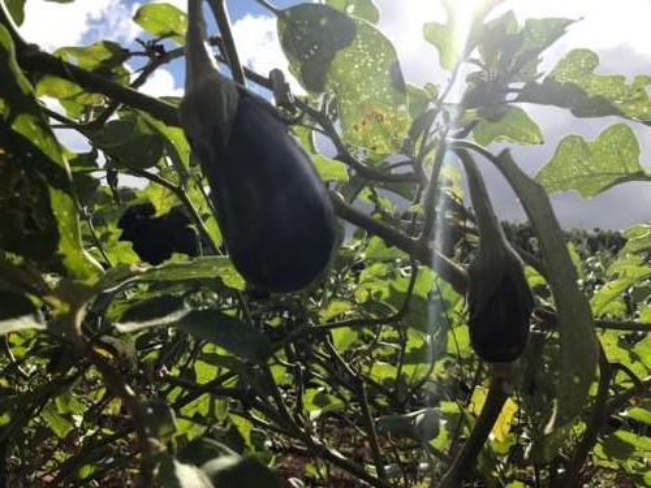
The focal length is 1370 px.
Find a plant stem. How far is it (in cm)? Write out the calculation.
Location: (98, 85)
Opposite edges: (17, 52), (177, 117)
Apparent size = √((177 − 17)² + (117 − 52)²) = 173 px
Physical size ≈ 11.5 cm
Distance from the camera = focal length × physical size / apparent size = 1370 × 11.5 / 173 = 91.1 cm
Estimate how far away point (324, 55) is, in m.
1.024
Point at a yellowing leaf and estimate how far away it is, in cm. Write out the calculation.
Location: (501, 418)
Opposite edges: (473, 392), (509, 430)
Apparent size = √((509 − 473)² + (430 − 392)²) = 52 px
Physical size ≈ 5.6 cm
Distance from the camera = focal length × physical size / apparent size = 1370 × 5.6 / 52 = 147.5 cm
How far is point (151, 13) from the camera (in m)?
1.238
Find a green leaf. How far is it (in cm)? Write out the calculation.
Location: (564, 294)
Opposite edges: (507, 151), (580, 411)
Apparent size = √((580 − 507)² + (411 − 151)²) = 270 px
Physical size ≈ 17.2 cm
Distance from the camera = focal length × physical size / apparent size = 1370 × 17.2 / 270 = 87.3 cm
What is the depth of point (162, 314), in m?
0.888
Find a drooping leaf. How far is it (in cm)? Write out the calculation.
Location: (509, 129)
Opposite edges: (473, 130), (538, 128)
Apparent size = √((538 − 473)² + (130 − 128)²) = 65 px
Physical size ≈ 5.7 cm
Distance from the camera = focal length × physical size / apparent size = 1370 × 5.7 / 65 = 120.1 cm
